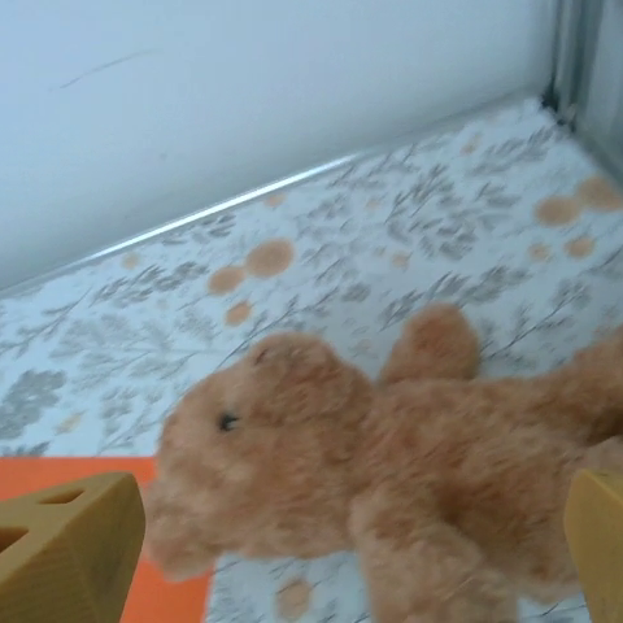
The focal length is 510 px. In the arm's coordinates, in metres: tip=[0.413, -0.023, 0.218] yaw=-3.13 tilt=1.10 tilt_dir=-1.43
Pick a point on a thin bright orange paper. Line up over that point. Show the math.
Thin bright orange paper: pixel (156, 600)
Spot straight below the gripper: (425, 576)
Offset right in the picture ≈ -0.168 m
Offset up in the picture ≈ 0.009 m, after correcting for the viewing angle (in raw pixels, the point is below the landing spot)
Picture right, in the arm's axes = (cos(yaw), sin(yaw)) = (cos(-3.13), sin(-3.13)) = (-1.000, -0.012)
Picture up, in the arm's axes = (-sin(yaw), cos(yaw)) = (0.012, -1.000)
Move = offset right * picture right + offset up * picture up = -0.168 * (-1.000, -0.012) + 0.009 * (0.012, -1.000) = (0.168, -0.007) m
Target = tip + move = (0.413, -0.023) + (0.168, -0.007) = (0.581, -0.030) m
Length of the move = sqrt(0.168^2 + (-0.007)^2) = 0.168 m
Lined up before moving (within 0.02 m)? 0.168 >= 0.02, so no
